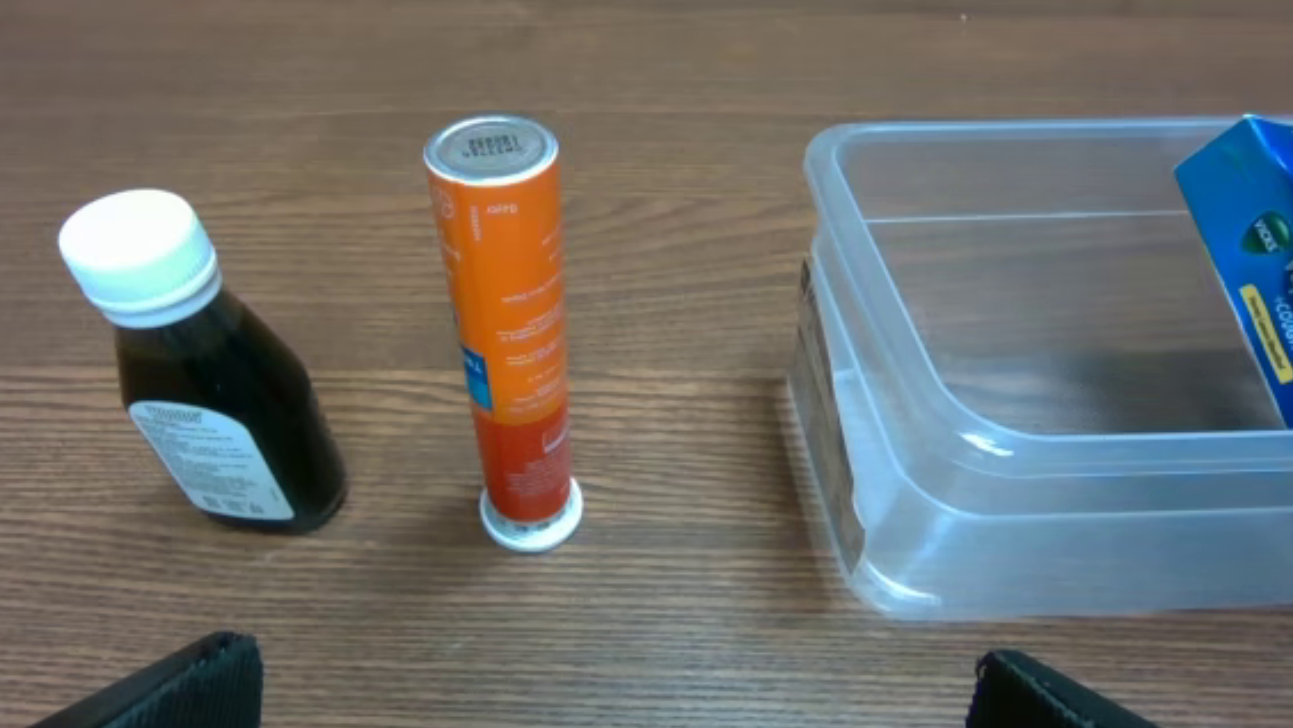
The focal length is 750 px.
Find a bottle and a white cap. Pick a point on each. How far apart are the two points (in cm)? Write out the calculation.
Bottle: at (211, 376), depth ≈ 19.4 cm
White cap: at (136, 243), depth ≈ 16.9 cm
Difference across the image ≈ 2.9 cm
Depth difference = 19.4 - 16.9 = 2.5 cm
Total distance = √(difference across the image² + depth difference²) = √(2.9² + 2.5²) = 3.8 cm
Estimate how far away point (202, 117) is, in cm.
42.3
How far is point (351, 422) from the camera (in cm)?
27.9
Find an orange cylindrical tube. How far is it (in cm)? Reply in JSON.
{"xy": [490, 156], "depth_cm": 14.9}
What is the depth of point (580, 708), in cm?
21.2
